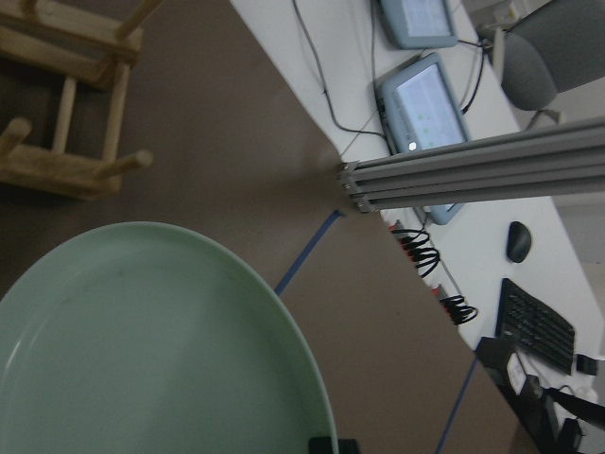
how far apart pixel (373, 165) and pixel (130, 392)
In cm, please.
Roughly 39.0 cm.
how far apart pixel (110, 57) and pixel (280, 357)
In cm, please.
Roughly 28.0 cm.
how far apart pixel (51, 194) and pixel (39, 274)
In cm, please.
Roughly 17.1 cm.
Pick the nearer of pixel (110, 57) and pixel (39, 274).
Pixel (39, 274).
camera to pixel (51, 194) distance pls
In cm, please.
Roughly 35.8 cm.
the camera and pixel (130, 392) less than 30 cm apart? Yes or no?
Yes.
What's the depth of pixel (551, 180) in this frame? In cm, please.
Roughly 40.8 cm.
